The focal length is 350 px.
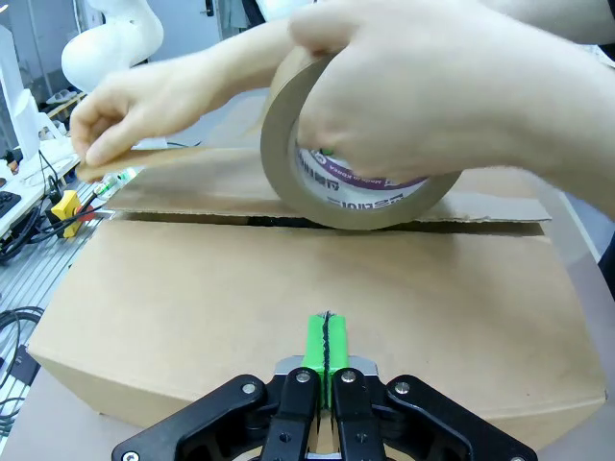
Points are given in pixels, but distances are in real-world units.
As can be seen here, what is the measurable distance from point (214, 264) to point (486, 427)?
168 millimetres

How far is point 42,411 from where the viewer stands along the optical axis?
224mm

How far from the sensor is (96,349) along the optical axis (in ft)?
0.545

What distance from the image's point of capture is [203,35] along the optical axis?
10.367 feet

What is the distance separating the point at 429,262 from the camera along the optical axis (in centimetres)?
19.3

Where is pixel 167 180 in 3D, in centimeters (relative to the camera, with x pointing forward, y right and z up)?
(27.4, -11.9, 5.0)

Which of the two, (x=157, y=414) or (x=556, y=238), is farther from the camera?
(x=556, y=238)

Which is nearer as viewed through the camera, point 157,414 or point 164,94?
point 157,414

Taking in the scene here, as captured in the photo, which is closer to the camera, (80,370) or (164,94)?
(80,370)

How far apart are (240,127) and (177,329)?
0.525 metres

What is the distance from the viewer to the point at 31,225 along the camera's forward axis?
59.0 centimetres

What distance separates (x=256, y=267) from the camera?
0.197 meters

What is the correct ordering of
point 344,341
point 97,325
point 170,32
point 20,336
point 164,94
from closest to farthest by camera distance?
point 344,341, point 97,325, point 164,94, point 20,336, point 170,32

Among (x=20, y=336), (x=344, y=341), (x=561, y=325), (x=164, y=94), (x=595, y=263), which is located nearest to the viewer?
(x=344, y=341)

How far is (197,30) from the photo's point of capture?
10.268 feet

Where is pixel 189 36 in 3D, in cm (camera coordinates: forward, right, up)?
(318.9, -129.7, 221.0)

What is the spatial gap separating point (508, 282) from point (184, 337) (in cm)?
18.0

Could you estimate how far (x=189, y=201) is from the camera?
247 millimetres

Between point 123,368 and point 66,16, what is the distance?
3634 millimetres

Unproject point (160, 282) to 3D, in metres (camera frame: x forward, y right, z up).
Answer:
(0.192, -0.087, -0.026)

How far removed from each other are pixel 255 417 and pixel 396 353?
0.083 m

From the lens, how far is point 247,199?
24.1 centimetres

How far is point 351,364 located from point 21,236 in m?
0.790
